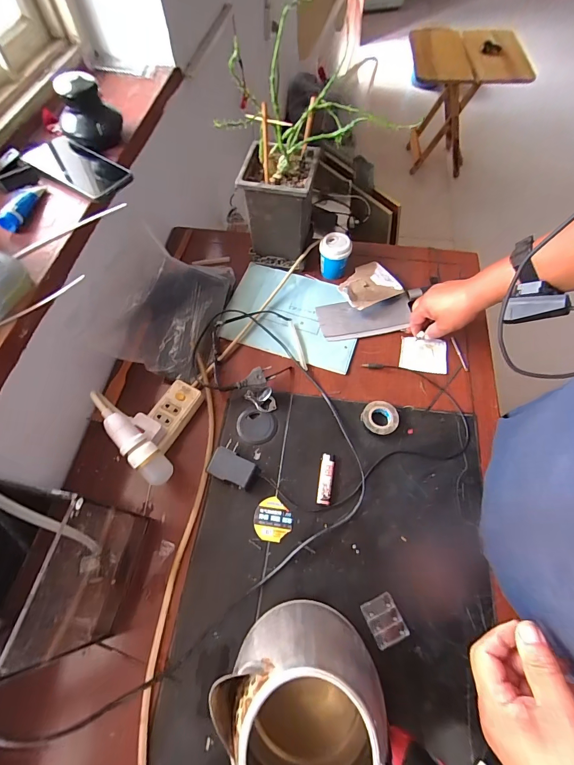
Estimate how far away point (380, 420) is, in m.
0.563
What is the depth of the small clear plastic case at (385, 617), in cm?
45.4
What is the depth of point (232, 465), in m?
0.521
